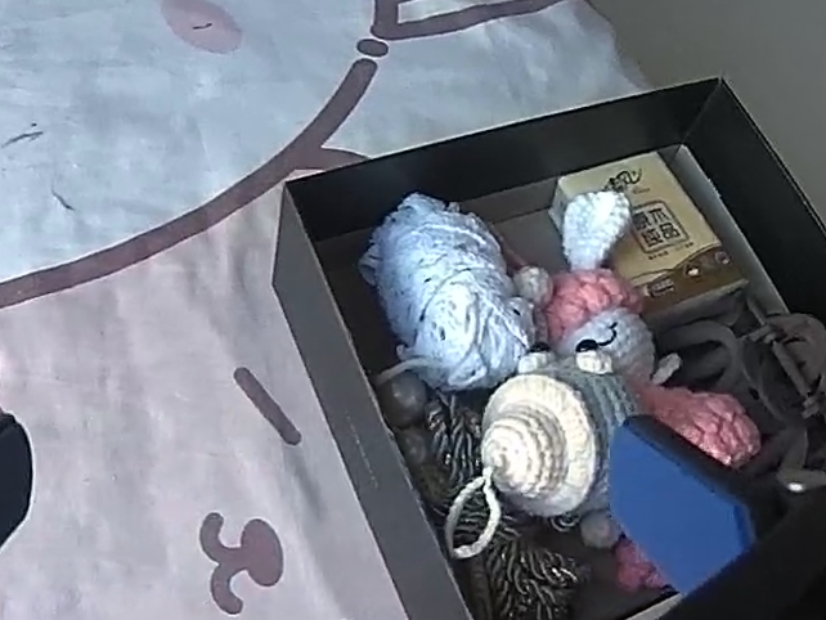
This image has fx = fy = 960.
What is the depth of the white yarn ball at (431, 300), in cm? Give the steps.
Real size ≈ 4.6 cm
Edges: (388, 324), (506, 261)
Size in pixels = √((506 − 388)² + (324 − 261)²) = 134 px
Depth = focal length × real size / size in pixels = 960 × 4.6 / 134 = 33.0 cm
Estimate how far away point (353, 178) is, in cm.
33.6
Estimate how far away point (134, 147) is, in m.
0.411
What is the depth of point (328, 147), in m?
0.420
